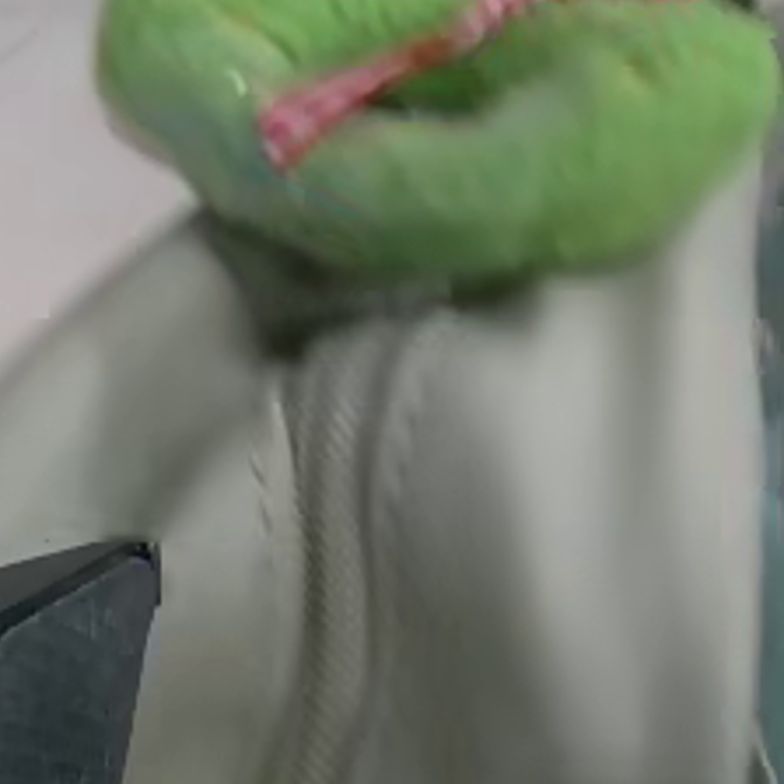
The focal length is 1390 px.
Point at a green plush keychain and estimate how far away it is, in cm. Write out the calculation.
Pixel: (470, 110)
Opposite edges: (100, 62), (755, 149)
Span in the image = sqrt((755 - 100)^2 + (149 - 62)^2) = 661 px
Actual span: about 6.6 cm
Depth = focal length * actual span / span in the image = 1390 * 6.6 / 661 = 13.9 cm
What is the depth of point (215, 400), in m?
0.13
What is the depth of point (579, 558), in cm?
11.7
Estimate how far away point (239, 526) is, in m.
0.13
